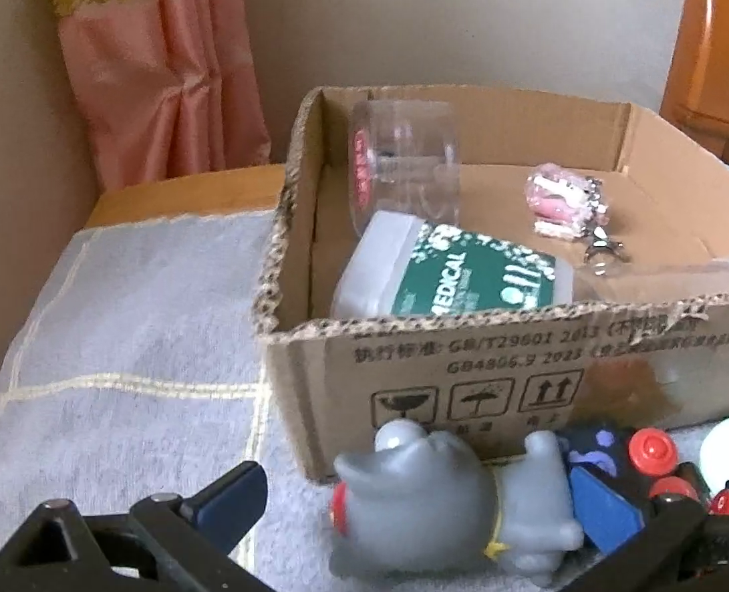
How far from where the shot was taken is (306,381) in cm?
13.7

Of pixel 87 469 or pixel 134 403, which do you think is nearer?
pixel 87 469

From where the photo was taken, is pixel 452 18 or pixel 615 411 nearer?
pixel 615 411

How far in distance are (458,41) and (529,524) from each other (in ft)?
2.740

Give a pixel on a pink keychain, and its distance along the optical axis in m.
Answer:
(563, 202), 0.268 m

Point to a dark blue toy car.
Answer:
(597, 456)

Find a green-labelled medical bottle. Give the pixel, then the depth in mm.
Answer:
[464, 275], 178 mm

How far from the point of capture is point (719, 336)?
142mm

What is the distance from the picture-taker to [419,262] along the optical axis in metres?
0.182

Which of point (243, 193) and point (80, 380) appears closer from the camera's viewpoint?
point (80, 380)

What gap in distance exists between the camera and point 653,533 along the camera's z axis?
0.070m

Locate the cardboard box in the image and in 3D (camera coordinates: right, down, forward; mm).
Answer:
[558,369], at (59, 22, 144)

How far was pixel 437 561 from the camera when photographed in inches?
4.93

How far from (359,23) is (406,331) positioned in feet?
2.605

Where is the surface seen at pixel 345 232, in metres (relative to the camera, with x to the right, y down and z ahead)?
(-0.011, -0.036, 0.283)

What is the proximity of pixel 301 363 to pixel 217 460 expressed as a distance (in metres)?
0.080

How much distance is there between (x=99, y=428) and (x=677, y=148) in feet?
1.246

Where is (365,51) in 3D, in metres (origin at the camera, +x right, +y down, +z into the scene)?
(-0.007, -0.427, 0.794)

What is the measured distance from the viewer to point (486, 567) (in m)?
0.147

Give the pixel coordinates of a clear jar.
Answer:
[403, 162]

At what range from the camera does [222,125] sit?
2.128 feet

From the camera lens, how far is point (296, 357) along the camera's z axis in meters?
0.131

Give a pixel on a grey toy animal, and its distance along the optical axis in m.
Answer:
(450, 502), 0.121 m
